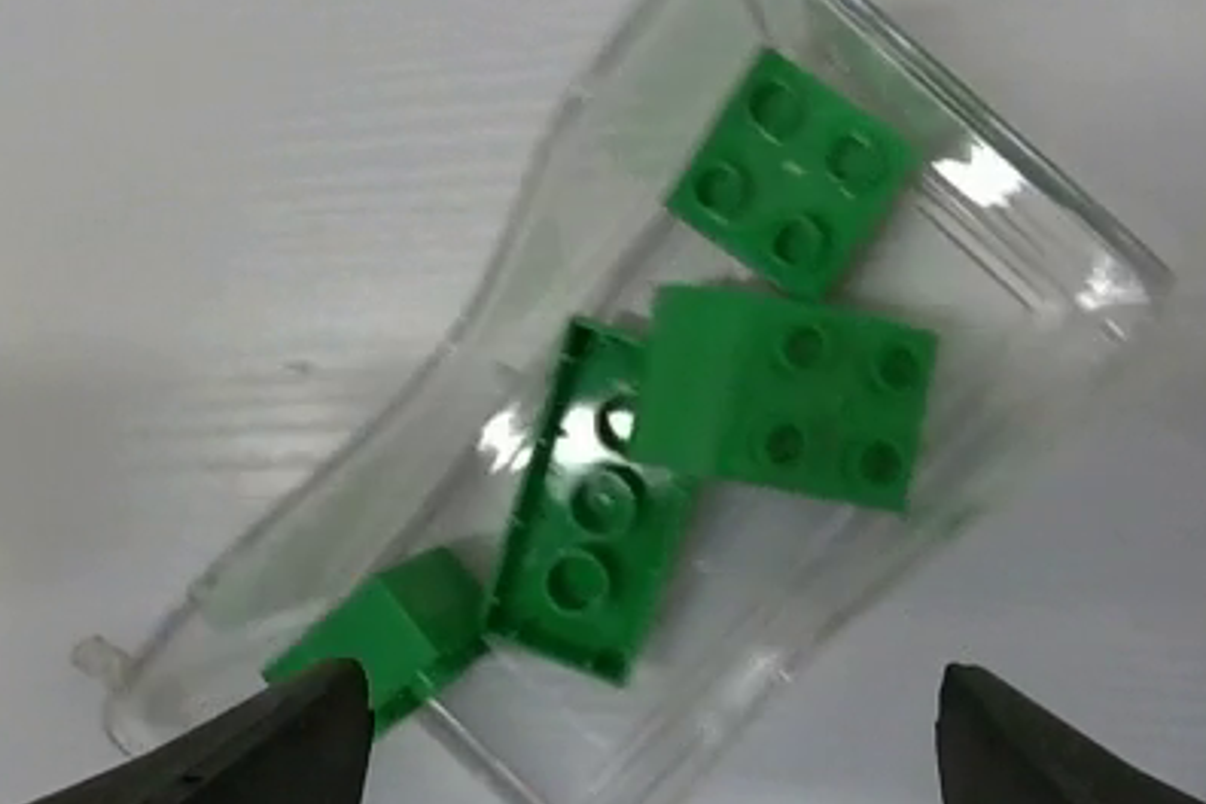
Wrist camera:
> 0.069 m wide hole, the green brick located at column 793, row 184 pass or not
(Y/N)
Y.
